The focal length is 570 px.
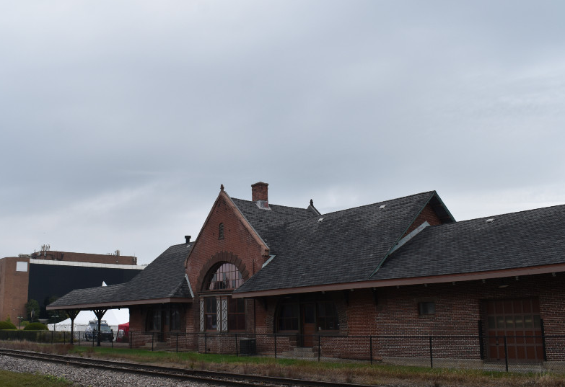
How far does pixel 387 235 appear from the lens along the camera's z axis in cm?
2607

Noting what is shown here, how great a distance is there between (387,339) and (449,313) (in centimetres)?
291

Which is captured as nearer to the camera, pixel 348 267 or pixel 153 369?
pixel 153 369

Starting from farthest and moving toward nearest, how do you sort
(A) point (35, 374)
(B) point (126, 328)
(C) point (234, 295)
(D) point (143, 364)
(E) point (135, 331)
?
(B) point (126, 328) → (E) point (135, 331) → (C) point (234, 295) → (D) point (143, 364) → (A) point (35, 374)

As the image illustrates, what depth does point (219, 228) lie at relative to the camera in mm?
33546

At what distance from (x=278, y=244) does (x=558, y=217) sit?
47.4ft

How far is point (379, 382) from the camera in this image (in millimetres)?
15334

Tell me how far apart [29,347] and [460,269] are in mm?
26168

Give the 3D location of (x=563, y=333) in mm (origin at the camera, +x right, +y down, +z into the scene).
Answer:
(8969, 4486, 18619)

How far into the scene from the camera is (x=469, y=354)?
20.4m

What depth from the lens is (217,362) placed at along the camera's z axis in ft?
75.8

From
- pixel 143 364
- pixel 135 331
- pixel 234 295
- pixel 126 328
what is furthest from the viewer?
pixel 126 328

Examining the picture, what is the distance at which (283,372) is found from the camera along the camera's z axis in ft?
59.3

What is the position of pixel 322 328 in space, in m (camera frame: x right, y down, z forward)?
(1.85, 6.24, 26.15)

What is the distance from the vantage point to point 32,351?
3100 centimetres

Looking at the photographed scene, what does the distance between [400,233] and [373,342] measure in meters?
5.04

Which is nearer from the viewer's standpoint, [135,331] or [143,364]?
[143,364]

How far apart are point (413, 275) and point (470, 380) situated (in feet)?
22.0

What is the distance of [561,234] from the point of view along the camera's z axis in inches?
811

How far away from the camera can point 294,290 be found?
2562 cm

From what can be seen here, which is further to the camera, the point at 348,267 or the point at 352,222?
the point at 352,222

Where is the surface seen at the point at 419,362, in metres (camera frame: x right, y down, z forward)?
(5.12, 6.36, 21.49)

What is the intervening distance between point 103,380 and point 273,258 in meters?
14.6
